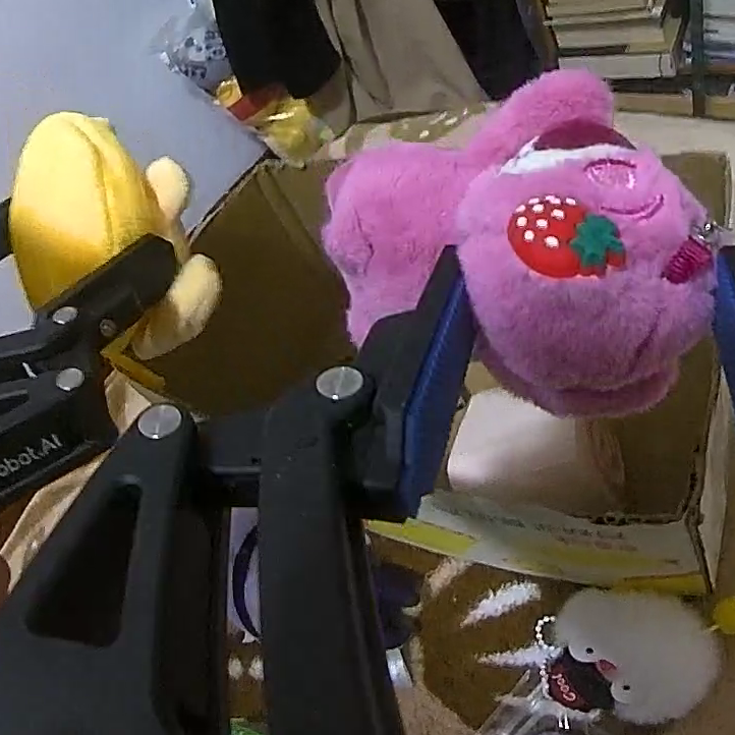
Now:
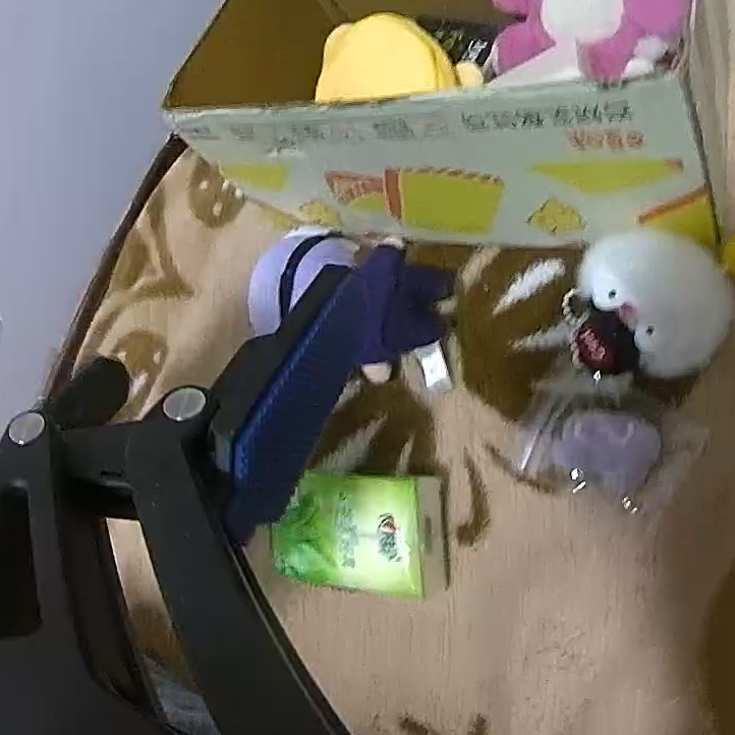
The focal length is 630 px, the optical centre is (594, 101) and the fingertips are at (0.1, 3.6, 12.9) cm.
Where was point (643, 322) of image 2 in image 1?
[620, 679]
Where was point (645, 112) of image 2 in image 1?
[642, 538]
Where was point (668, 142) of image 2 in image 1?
[664, 552]
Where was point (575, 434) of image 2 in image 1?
out of view
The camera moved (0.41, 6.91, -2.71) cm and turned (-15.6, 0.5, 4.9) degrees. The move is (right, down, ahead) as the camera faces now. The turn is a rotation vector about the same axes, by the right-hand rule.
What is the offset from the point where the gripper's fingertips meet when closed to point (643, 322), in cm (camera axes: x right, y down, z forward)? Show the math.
Match in image 1: (620, 679)
Lens distortion: too large to triangulate
Depth ≈ 22.1 cm
Right of the camera ≈ 1.8 cm
Down from the camera ≈ 8.1 cm
From the fingertips = (right, down, depth) - fingertips = (1.8, 8.1, 22.1) - (0.1, 3.6, 12.9) = (1.7, 4.5, 9.2) cm
Between the fingers? no
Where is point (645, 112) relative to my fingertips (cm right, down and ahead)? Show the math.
Match in image 1: (642, 538)
Lens distortion: too large to triangulate
Depth ≈ 18.9 cm
Right of the camera = (x - centre x) × depth / focal length = (645 - 594) × 18.9 / 630 = 1.5 cm
Down from the camera = (y - centre y) × depth / focal length = (112 - 101) × 18.9 / 630 = 0.3 cm
From the fingertips = (right, down, depth) - fingertips = (1.5, 0.3, 18.9) - (0.1, 3.6, 12.9) = (1.4, -3.3, 6.0) cm
Between the fingers? no
